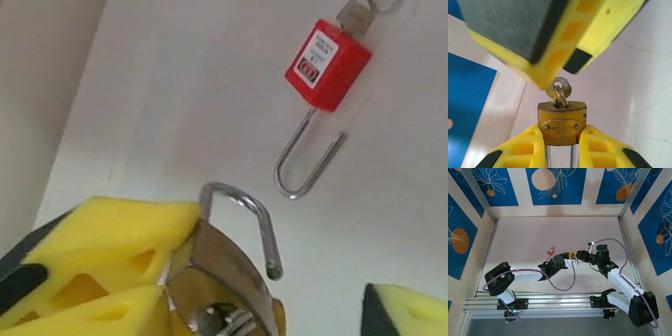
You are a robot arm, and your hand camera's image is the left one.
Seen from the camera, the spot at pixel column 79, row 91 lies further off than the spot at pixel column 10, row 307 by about 62.5 centimetres.
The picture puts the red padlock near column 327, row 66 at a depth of 31.5 centimetres.
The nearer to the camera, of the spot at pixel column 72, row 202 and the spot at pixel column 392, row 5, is the spot at pixel column 392, row 5.
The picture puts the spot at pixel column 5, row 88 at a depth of 75.4 centimetres.
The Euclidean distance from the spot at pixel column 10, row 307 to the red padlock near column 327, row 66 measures 23.9 centimetres.
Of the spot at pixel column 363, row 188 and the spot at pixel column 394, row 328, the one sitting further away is the spot at pixel column 363, row 188.
